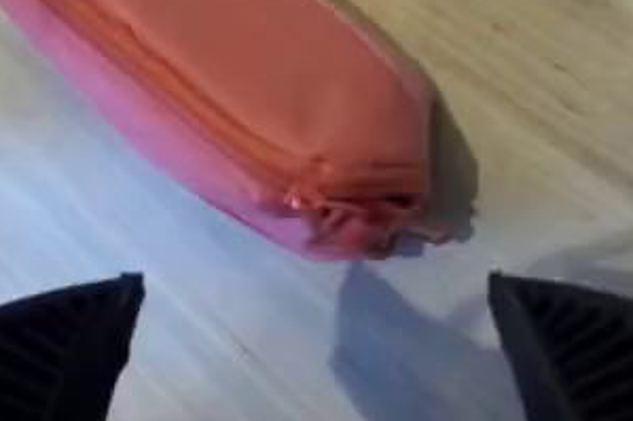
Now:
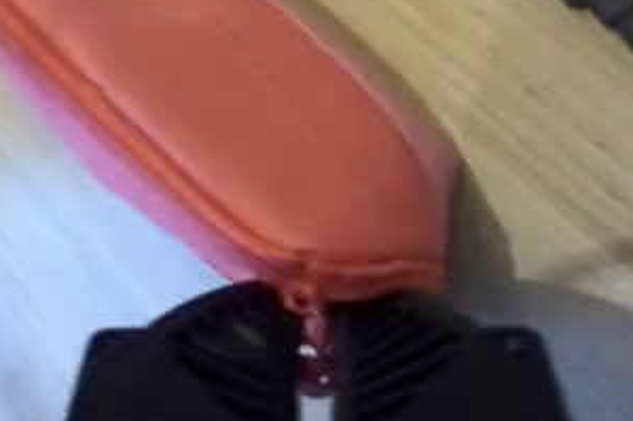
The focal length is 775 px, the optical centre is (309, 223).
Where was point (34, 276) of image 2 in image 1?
[10, 245]
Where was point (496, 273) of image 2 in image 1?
[472, 187]
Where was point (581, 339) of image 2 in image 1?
[549, 234]
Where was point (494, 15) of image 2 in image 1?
out of view
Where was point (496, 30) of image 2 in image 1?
out of view
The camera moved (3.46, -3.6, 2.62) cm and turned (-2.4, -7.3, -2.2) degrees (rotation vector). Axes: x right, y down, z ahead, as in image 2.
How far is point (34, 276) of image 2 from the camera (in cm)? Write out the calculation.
In image 1: (10, 245)
Lens distortion: small
With the camera's turn undone = (10, 245) rotated by (2.4, 7.3, 2.2) degrees = (119, 203)
Shift in x = 119 − 34 = 85 px
Pixels from centre = 119 − 309 = -190 px
Depth = (focal length × move right − pixels from centre × move ahead) / shift = (775 × 3.46 − (-190) × 2.62) / 85 = (2681.5 − (-497.8)) / 85 = 3179.3 / 85 = 37.4 cm
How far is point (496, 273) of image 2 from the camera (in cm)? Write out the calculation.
In image 1: (472, 187)
Lens distortion: small
With the camera's turn undone = (472, 187) rotated by (2.4, 7.3, 2.2) degrees = (581, 161)
Shift in y = 161 − 273 = -112 px
Pixels from centre = 161 − 223 = -62 px
Depth = (focal length × move down − pixels from centre × move ahead) / shift = (775 × (-3.6) − (-62) × 2.62) / (-112) = (-2790 − (-162.44)) / (-112) = -2627.56 / (-112) = 23.5 cm
